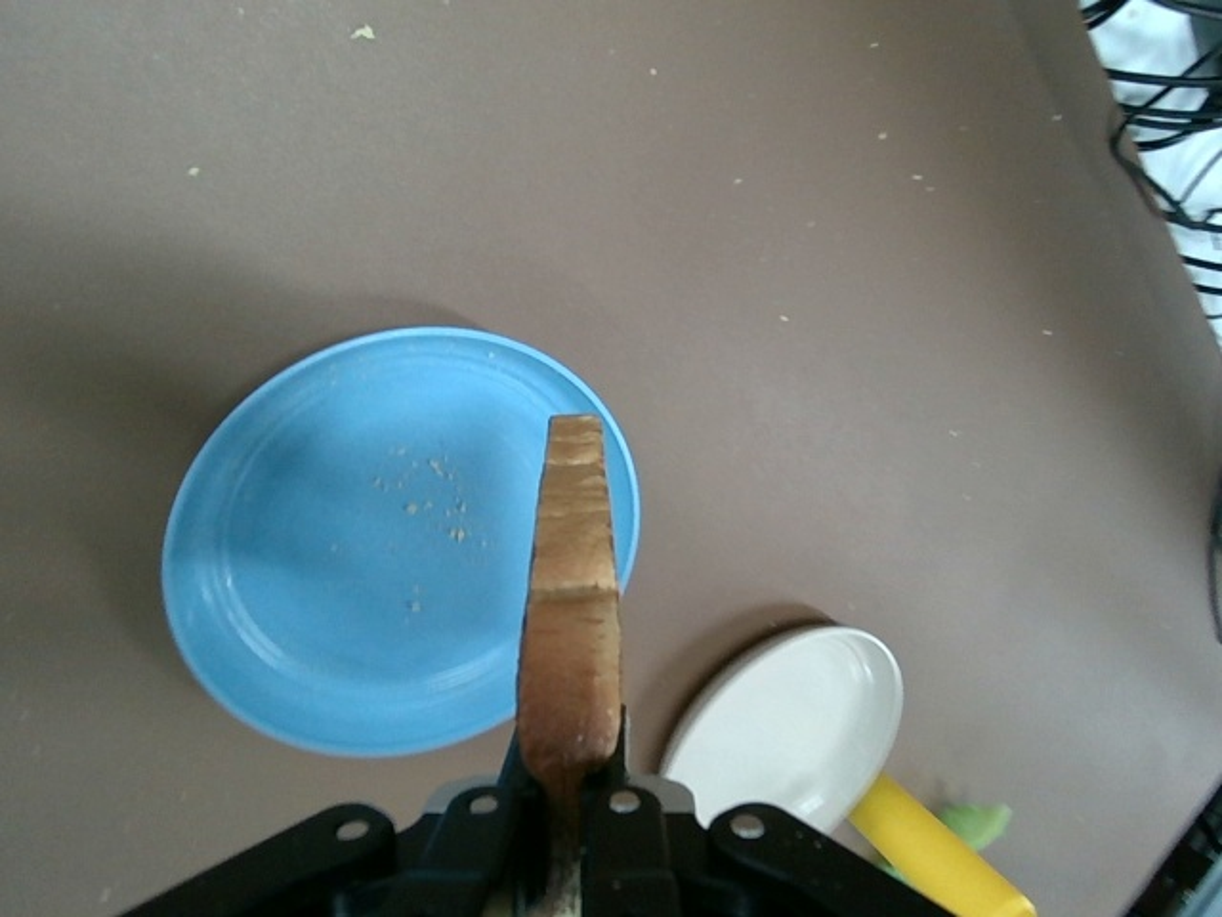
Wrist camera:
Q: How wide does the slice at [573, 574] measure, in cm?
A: 1.8 cm
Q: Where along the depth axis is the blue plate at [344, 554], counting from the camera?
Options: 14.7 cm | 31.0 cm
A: 31.0 cm
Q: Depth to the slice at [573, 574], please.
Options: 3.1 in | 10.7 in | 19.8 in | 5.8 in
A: 5.8 in
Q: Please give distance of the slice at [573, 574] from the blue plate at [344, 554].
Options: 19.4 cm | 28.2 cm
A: 19.4 cm
